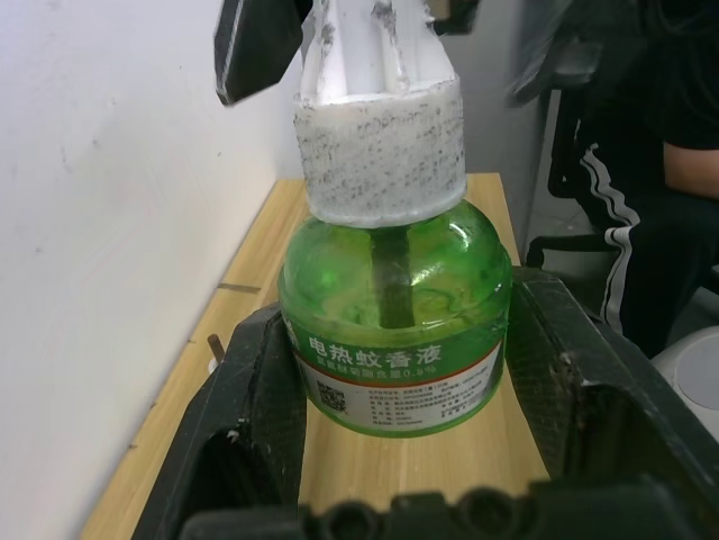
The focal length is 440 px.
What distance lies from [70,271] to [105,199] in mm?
51

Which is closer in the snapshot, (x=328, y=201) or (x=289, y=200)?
(x=328, y=201)

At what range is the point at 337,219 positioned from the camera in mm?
68

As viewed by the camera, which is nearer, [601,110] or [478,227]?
[478,227]

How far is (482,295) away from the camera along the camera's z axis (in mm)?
72

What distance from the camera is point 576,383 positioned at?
0.198 ft

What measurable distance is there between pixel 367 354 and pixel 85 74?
0.912ft

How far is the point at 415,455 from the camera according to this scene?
0.840ft

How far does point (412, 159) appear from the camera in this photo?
6.2 cm

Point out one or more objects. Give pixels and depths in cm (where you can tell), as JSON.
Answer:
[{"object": "green bottle", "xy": [393, 322]}, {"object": "seated person", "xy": [663, 168], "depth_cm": 78.2}]

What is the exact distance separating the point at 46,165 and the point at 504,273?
0.256 meters

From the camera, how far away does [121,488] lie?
0.254m

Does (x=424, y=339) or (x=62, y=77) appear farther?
(x=62, y=77)

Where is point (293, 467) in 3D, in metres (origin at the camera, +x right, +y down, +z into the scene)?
(-0.012, 0.034, 0.076)

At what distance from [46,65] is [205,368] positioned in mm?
206

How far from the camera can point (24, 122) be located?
221 millimetres

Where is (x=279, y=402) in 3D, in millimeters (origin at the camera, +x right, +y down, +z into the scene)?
(-13, 21, 72)

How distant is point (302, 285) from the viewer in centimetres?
7.6
